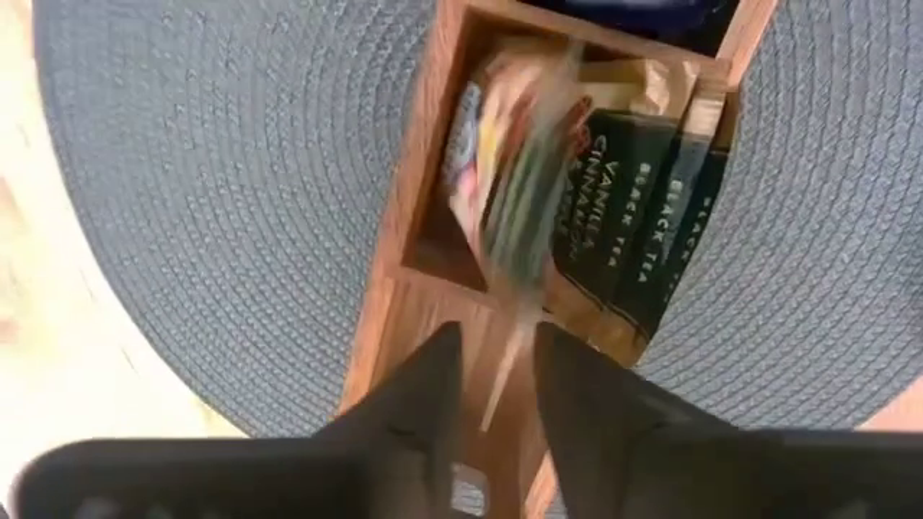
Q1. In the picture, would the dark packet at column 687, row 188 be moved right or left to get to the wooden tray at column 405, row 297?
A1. left

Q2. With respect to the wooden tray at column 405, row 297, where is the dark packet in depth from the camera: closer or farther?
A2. closer

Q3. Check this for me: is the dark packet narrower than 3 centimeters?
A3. yes

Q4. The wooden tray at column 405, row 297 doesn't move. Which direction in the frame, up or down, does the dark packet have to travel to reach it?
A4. down

